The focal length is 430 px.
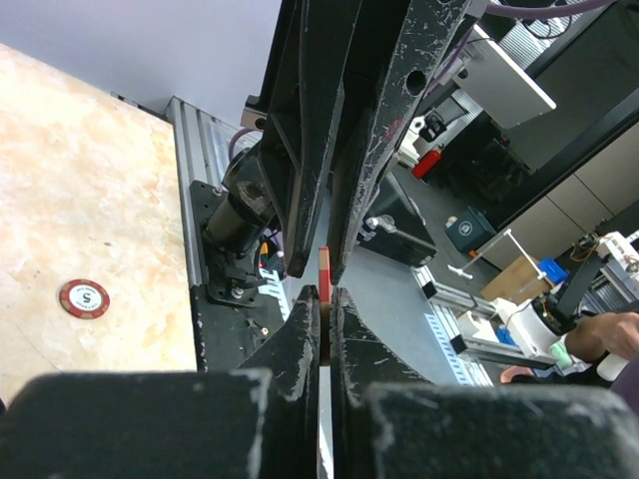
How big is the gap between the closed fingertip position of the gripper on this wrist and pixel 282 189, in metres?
0.062

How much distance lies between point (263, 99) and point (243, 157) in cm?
24.4

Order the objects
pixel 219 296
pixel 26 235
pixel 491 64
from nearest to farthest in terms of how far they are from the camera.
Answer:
1. pixel 26 235
2. pixel 219 296
3. pixel 491 64

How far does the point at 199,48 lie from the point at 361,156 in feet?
2.013

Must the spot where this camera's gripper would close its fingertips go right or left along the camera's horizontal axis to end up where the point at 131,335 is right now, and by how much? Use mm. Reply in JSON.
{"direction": "left", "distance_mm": 168}

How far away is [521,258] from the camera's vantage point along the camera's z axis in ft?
11.662

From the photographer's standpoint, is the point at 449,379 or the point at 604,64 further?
the point at 604,64

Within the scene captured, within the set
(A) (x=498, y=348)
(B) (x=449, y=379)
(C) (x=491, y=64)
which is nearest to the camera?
(B) (x=449, y=379)

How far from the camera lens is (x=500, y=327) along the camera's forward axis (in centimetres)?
99.0

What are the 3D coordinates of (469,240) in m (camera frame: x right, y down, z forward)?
(1.467, 0.016, 4.189)

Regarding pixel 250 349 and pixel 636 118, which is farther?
pixel 636 118

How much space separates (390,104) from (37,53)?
639 mm

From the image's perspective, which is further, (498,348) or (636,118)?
(636,118)

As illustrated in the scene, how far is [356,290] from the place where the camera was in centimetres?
68.2

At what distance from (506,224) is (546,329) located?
150.01 inches

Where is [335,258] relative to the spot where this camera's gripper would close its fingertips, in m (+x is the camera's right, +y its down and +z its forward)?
(0.003, -0.012, 0.004)

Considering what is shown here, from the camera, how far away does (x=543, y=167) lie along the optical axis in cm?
436.2

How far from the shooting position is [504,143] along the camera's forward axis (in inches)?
195.63

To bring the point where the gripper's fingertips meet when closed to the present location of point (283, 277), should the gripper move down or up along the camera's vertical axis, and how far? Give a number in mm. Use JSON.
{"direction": "down", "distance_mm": 33}

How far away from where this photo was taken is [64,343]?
33.7cm

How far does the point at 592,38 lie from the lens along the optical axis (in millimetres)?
4395

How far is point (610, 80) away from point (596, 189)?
3.548 ft

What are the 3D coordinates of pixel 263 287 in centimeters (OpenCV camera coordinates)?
(-7.0, 6.0, 53.5)

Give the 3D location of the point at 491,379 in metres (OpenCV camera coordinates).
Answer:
(0.330, 0.269, 0.818)

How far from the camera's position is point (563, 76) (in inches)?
176.99

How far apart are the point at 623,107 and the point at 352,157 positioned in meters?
4.897

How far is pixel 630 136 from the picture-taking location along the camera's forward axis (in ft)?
12.858
